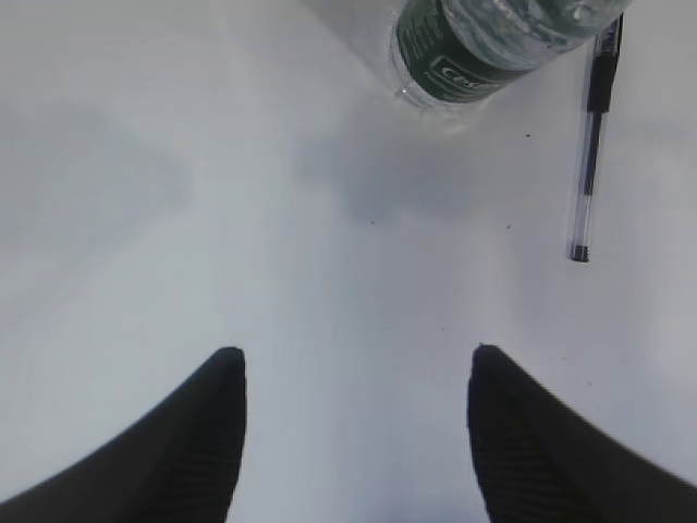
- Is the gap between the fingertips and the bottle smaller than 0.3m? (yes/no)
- yes
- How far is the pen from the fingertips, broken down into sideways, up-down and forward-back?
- 0.139m right; 0.063m up; 0.217m forward
